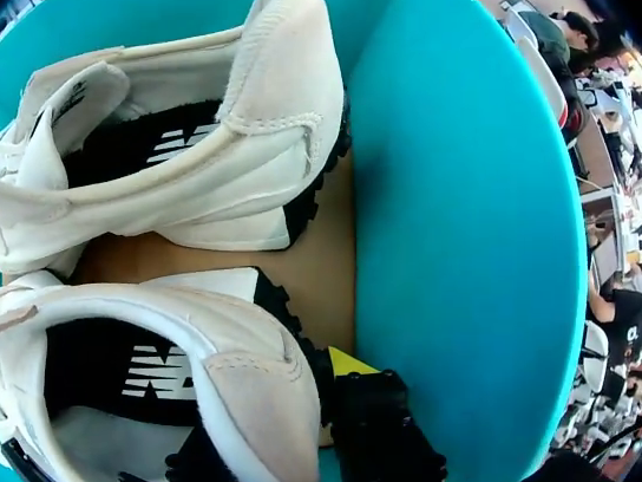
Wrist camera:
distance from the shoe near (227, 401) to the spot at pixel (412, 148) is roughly 113 millimeters
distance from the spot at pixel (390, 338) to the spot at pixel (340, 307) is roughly 46 millimeters
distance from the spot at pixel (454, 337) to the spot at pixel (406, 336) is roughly 32 millimeters
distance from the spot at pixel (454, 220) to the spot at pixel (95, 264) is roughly 212 millimeters
